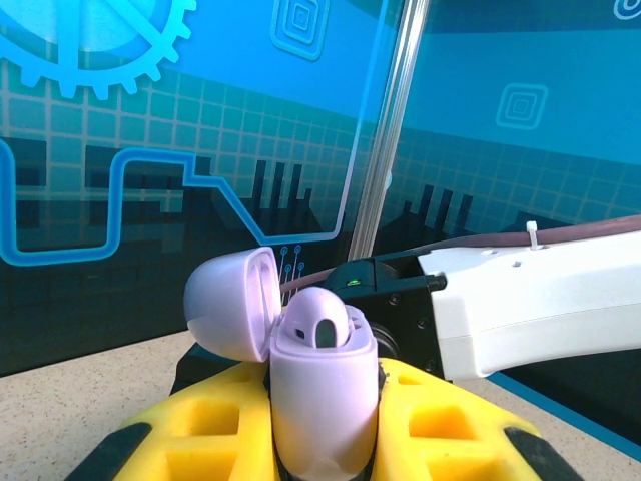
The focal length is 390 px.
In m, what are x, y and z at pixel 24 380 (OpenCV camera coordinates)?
(-0.367, 0.174, 0.478)

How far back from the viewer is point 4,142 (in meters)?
0.417

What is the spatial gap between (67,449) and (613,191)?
80.3 centimetres

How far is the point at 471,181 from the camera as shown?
0.756 metres

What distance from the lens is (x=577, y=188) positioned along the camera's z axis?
0.637m

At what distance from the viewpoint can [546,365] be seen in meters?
0.683

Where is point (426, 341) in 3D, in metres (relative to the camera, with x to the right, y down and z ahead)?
(0.049, 0.047, 0.180)

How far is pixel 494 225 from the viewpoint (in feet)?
2.402

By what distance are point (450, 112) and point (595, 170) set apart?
0.279 metres

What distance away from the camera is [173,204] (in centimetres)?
57.7

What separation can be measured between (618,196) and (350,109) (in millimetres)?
485

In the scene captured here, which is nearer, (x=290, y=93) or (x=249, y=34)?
(x=249, y=34)

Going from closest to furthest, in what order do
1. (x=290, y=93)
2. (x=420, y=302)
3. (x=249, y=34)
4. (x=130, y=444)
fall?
(x=130, y=444)
(x=420, y=302)
(x=249, y=34)
(x=290, y=93)

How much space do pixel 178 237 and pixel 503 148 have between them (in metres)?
0.588

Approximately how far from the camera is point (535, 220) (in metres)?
0.683

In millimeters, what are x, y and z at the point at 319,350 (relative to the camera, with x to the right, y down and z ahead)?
(0, 19, 66)

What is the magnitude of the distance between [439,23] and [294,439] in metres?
0.885

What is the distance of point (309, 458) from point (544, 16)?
0.813m

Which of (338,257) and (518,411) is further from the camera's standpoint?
(338,257)

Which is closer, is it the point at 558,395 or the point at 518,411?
the point at 518,411

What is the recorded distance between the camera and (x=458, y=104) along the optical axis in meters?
0.763

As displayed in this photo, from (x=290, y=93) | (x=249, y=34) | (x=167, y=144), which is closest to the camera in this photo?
(x=167, y=144)

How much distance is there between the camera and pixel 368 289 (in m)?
0.187
